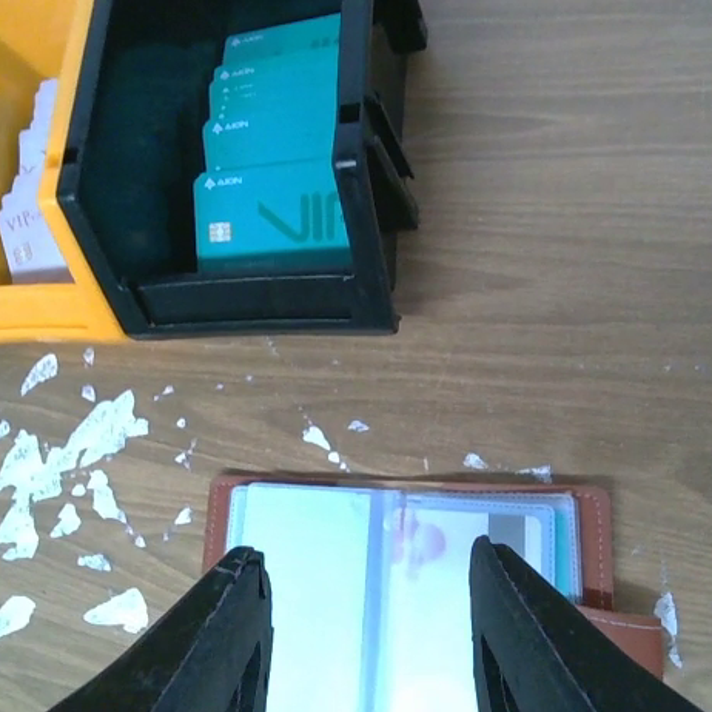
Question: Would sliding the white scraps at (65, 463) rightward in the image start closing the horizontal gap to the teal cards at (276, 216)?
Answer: Yes

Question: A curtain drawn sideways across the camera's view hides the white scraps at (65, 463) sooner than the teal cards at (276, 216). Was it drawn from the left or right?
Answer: Left

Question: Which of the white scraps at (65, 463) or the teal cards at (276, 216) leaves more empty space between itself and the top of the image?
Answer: The white scraps

